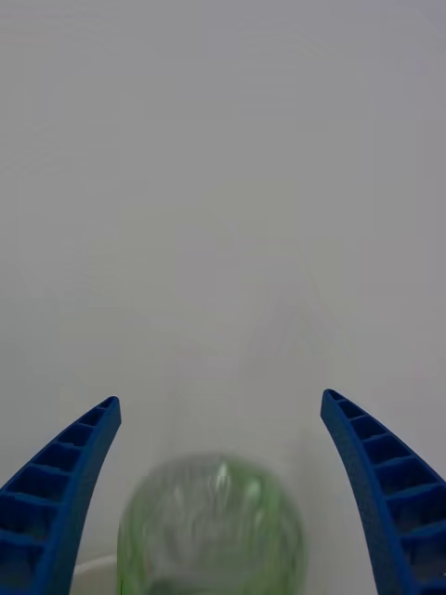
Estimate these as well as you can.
Relative to the camera, pixel (x=129, y=439) sits at a depth of 258 millimetres.
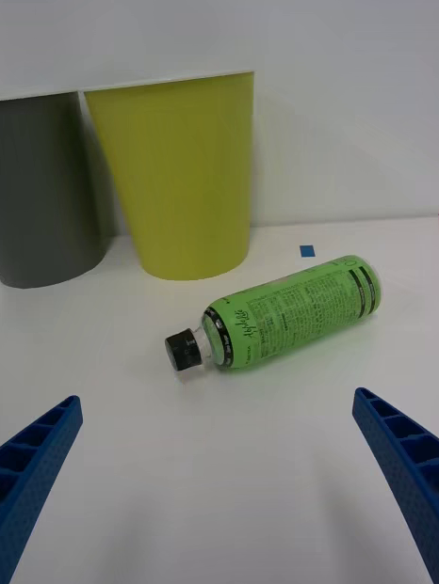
Relative to the camera, pixel (x=82, y=376) sits at a depth of 341 millimetres.
